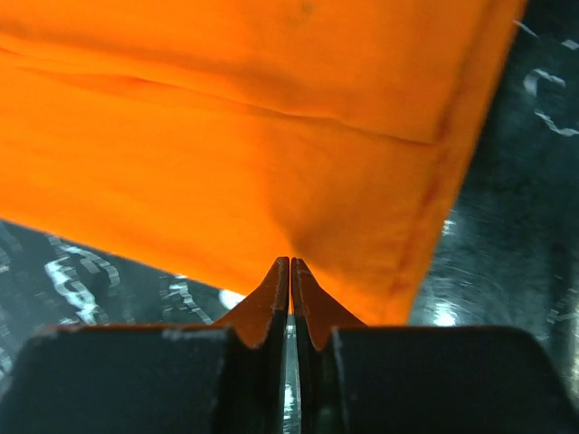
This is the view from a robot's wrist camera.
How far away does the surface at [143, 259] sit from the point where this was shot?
17.9 cm
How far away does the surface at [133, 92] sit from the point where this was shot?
14.0 cm
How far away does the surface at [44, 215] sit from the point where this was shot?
18.2 cm
